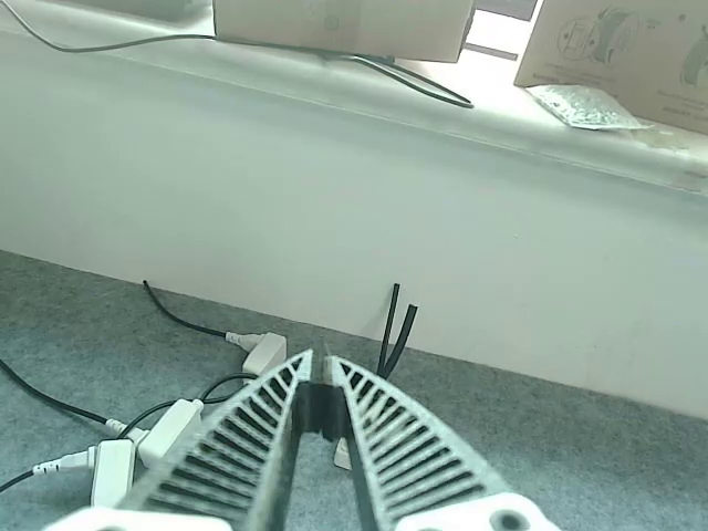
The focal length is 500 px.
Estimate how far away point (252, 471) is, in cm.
9.1
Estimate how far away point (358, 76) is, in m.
0.353
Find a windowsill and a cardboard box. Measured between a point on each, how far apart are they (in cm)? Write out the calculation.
Windowsill: pixel (665, 155), depth ≈ 34.9 cm
Cardboard box: pixel (426, 30), depth ≈ 36.7 cm
Difference across the image ≈ 19.0 cm
Depth difference = 36.7 - 34.9 = 1.8 cm
Straight-line distance = √(difference across the image² + depth difference²) = √(19.0² + 1.8²) = 19.1 cm
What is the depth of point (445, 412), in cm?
46.4
